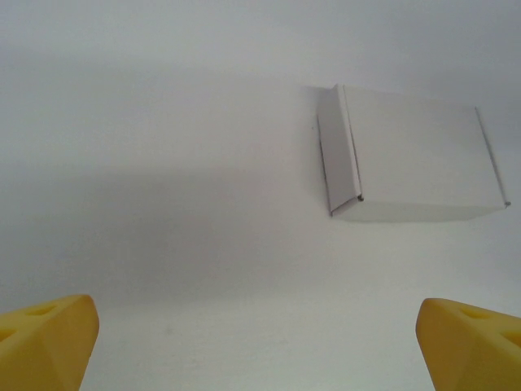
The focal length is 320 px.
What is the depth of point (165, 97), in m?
0.255
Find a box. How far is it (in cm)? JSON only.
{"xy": [408, 158], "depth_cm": 25.0}
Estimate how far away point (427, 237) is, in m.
0.286
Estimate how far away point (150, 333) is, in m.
0.198
